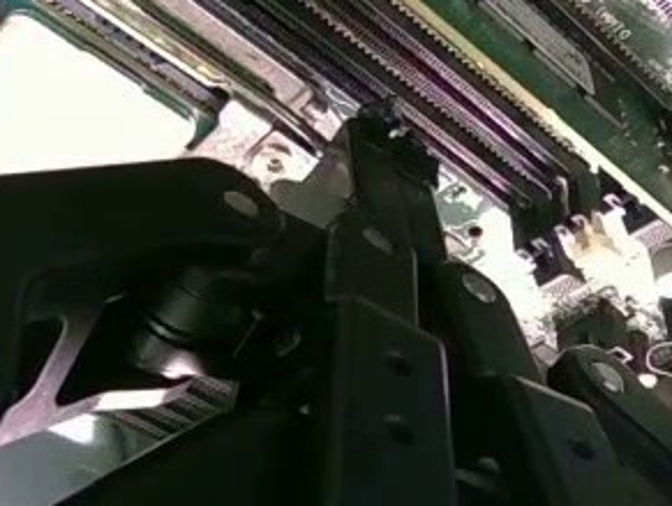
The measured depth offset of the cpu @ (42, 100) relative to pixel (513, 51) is 34 millimeters.
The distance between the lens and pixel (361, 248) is 118 millimeters.
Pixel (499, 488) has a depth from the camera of 92 millimeters.
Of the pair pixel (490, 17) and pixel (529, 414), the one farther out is pixel (490, 17).
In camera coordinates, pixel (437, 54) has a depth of 154 millimeters.
